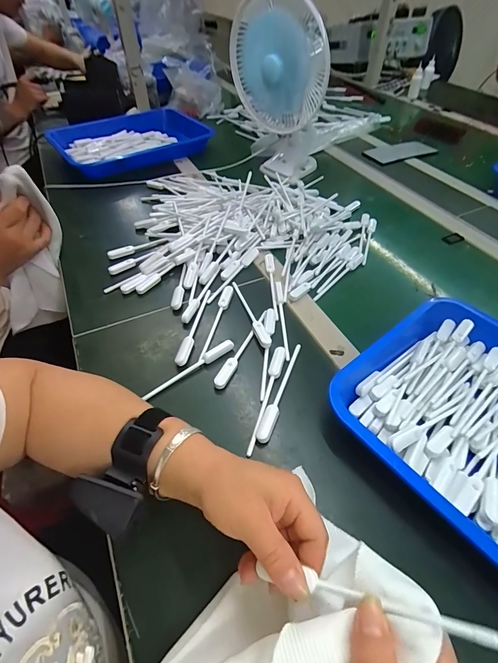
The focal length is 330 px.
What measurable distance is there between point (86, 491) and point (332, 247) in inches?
19.60

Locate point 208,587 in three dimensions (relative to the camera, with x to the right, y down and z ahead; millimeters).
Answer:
(-34, 218, 280)

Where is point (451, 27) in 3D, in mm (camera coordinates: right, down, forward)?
(938, -1409, 1522)

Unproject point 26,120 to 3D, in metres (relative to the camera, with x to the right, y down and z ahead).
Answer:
(-0.820, -0.777, 1.213)

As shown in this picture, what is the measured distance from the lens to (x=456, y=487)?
306mm

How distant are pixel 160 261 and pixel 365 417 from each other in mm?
380

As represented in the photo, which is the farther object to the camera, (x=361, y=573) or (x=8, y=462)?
(x=8, y=462)

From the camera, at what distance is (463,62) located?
6.493 feet

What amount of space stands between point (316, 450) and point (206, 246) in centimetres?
36.0

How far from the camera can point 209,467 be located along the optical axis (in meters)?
0.255

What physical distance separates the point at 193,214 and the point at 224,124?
0.605 metres

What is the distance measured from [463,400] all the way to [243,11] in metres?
0.728

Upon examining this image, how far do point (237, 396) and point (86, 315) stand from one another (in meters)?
0.261

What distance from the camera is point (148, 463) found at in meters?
0.269

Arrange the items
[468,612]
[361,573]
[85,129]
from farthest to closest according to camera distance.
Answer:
[85,129], [468,612], [361,573]

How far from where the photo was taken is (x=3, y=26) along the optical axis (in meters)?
1.165

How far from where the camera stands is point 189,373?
412 mm

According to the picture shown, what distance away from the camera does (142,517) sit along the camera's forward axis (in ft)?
0.966

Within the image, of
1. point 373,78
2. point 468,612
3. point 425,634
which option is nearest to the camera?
point 425,634

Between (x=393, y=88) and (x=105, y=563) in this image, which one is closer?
(x=105, y=563)

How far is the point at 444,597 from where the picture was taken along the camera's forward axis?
284 millimetres

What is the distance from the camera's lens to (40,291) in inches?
22.47

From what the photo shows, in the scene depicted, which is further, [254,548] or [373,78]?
[373,78]
